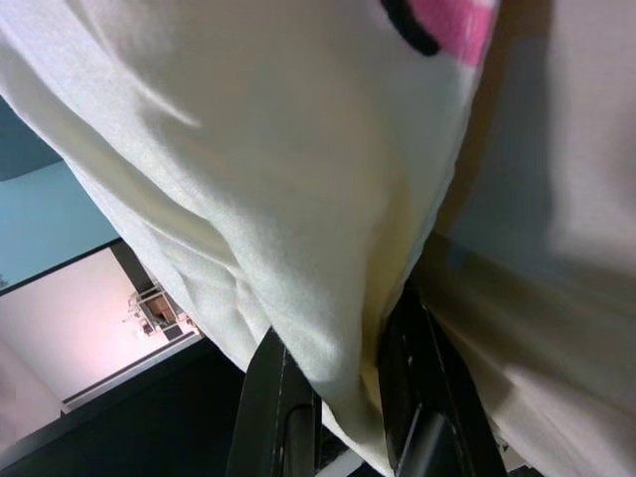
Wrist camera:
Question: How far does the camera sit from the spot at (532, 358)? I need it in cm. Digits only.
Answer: 8.7

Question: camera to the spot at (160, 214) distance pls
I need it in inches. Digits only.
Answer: 3.9

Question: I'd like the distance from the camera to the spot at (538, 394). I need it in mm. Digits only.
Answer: 90

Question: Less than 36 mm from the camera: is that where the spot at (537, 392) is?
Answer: no

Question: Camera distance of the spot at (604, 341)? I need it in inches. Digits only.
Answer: 3.0

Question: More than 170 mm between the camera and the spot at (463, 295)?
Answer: no

